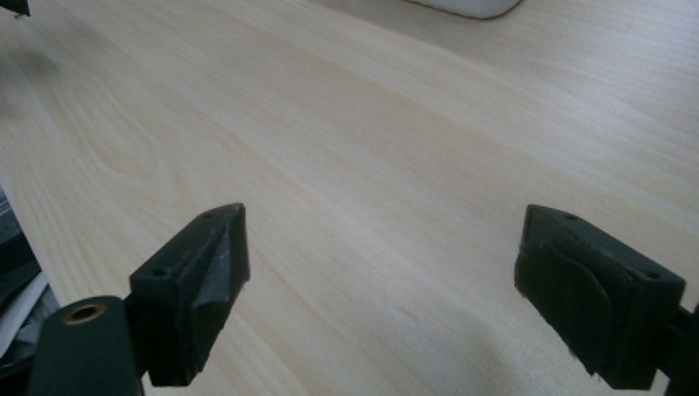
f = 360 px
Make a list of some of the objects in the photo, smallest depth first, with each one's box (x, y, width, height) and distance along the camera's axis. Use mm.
black object: [28, 205, 223, 191], 79 mm
black object: [514, 205, 185, 191], 81 mm

